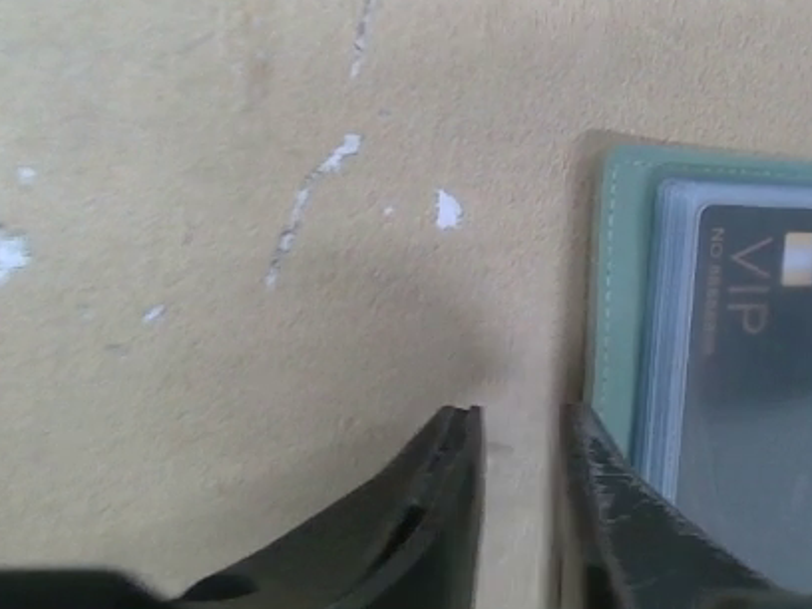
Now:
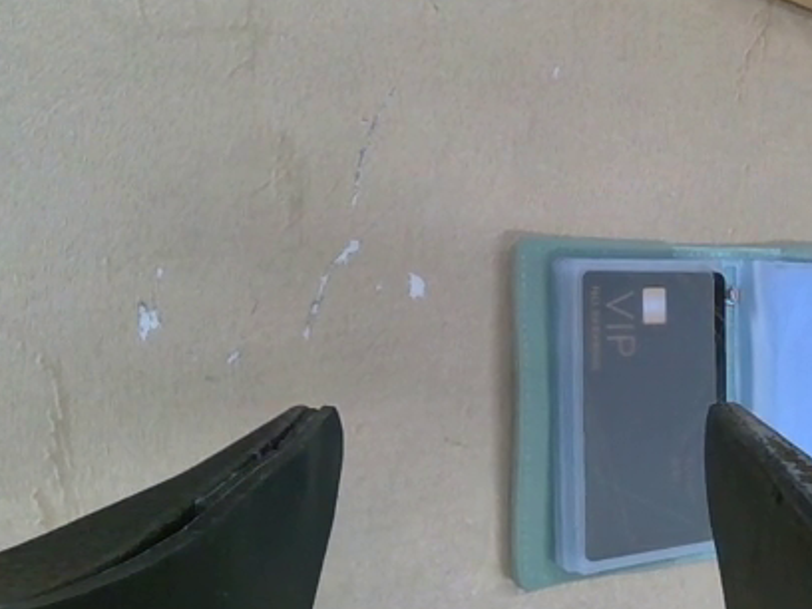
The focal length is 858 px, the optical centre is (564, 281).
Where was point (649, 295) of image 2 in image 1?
[794, 244]
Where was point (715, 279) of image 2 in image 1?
out of view
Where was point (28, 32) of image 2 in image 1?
out of view
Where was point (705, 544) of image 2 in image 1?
out of view
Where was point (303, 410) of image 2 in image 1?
on the gripper
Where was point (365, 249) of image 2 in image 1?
[368, 150]
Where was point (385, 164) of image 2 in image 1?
[406, 11]
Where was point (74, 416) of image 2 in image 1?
out of view
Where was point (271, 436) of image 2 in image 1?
on the gripper
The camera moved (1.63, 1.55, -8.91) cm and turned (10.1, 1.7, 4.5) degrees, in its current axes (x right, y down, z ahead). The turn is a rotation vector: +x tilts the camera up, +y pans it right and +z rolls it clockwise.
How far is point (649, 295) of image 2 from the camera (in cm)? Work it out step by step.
Same point in image 1: (794, 244)
Lens distortion: small
Corrected for the turn = (794, 244) rotated by (-10.1, -1.7, -4.5) degrees = (771, 378)
Parallax in x = 771 - 649 = 122 px
Pixels from centre = 771 - 564 = 207 px
Depth = (focal length * move right - pixels from centre * move ahead) / parallax = (858 * 1.63 - 207 * (-8.91)) / 122 = (1398.54 - (-1844.37)) / 122 = 3242.91 / 122 = 26.6 cm
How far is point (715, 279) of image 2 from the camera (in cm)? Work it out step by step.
Same point in image 1: out of view, so can't triangulate
Depth ~ 27.7 cm
